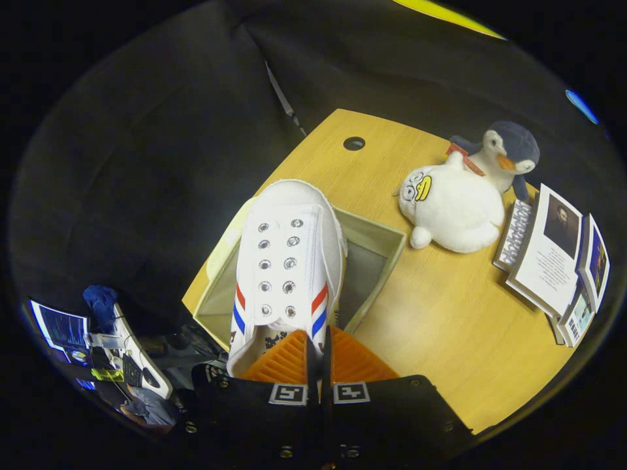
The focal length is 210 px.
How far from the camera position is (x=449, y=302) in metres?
0.314

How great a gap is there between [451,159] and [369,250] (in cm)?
24.6

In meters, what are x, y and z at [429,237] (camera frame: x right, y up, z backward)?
(0.191, -0.004, -0.317)

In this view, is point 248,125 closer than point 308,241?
No

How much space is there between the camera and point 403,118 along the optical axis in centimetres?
49.9

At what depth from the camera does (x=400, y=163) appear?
0.447 metres

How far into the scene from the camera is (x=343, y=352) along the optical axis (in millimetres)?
99

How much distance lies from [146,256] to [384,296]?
3.012ft

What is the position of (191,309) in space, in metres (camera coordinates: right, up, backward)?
(-0.322, -0.217, -0.462)

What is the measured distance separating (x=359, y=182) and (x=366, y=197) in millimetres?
48

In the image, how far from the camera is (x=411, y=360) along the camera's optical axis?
29.5 cm

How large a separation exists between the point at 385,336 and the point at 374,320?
0.133ft

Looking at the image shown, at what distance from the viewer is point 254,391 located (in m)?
0.059

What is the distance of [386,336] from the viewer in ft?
1.074

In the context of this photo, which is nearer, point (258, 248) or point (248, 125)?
point (258, 248)

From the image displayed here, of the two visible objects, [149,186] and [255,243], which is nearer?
[255,243]

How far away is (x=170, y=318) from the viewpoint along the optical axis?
3.285ft
